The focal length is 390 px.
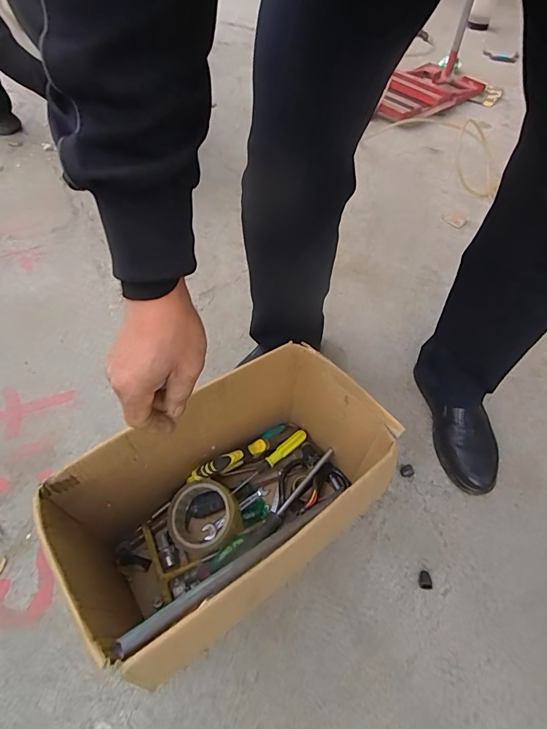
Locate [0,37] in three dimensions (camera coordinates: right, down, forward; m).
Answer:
(-0.564, -0.681, 0.799)

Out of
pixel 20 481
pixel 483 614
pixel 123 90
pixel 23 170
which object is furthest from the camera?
pixel 23 170

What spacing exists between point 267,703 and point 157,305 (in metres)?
0.53

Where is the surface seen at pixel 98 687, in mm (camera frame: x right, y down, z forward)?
(-217, 401, 531)

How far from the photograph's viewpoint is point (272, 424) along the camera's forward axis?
701 mm

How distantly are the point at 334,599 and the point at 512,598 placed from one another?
10.46 inches

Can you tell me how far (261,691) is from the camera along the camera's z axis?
21.11 inches

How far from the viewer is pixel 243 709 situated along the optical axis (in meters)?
0.53

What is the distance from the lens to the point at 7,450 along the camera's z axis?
0.71 metres

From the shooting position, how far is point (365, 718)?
522 mm

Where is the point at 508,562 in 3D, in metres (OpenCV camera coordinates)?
(0.366, 0.304, 0.615)

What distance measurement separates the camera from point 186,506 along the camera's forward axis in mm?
621

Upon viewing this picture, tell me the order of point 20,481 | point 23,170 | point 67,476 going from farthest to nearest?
point 23,170 → point 20,481 → point 67,476

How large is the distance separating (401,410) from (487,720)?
433 mm

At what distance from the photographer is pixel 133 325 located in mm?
318

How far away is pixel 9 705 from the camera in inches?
20.74

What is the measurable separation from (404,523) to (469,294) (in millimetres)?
374

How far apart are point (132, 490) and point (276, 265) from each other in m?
0.37

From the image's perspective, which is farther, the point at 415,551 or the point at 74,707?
the point at 415,551

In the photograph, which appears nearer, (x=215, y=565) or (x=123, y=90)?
(x=123, y=90)

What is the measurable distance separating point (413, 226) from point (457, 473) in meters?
0.71

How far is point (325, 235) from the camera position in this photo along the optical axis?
52.8 cm
